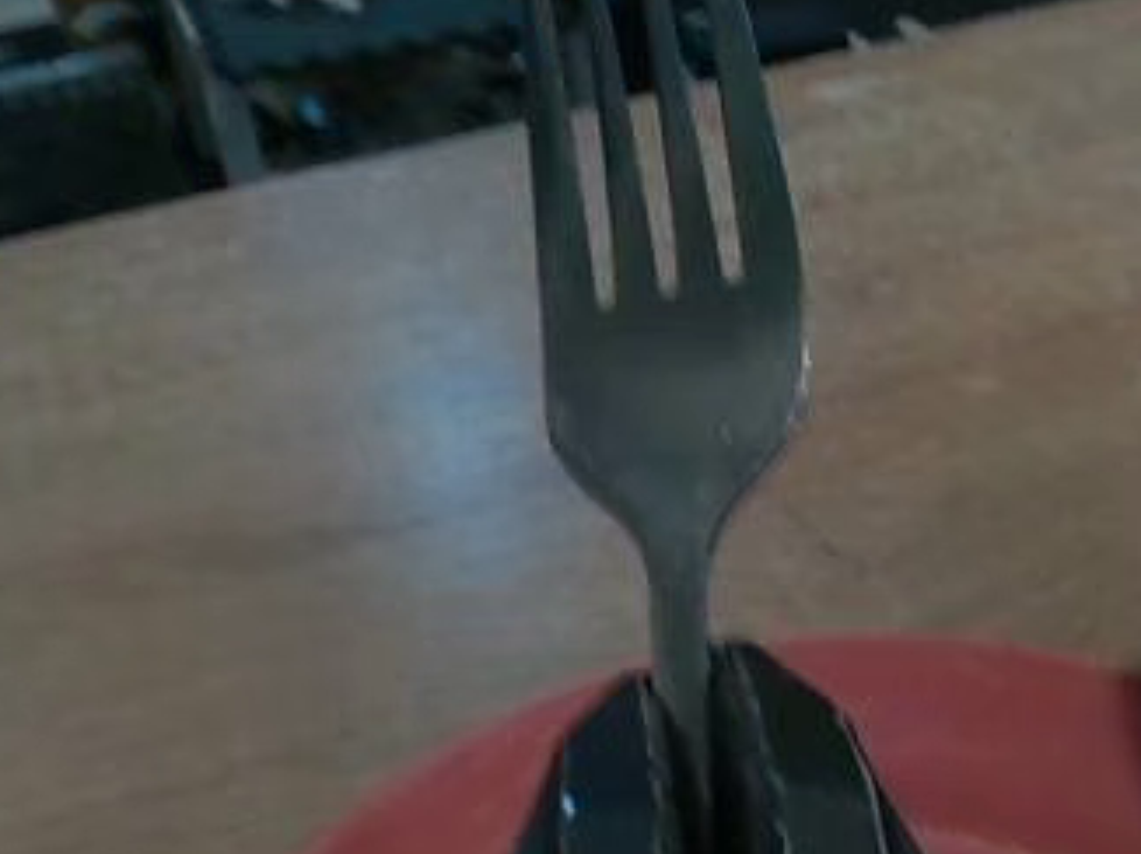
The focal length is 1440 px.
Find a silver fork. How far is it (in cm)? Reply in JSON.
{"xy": [677, 379], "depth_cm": 12.4}
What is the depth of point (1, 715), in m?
0.297
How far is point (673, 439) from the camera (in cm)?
12.0
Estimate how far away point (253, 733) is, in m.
0.281
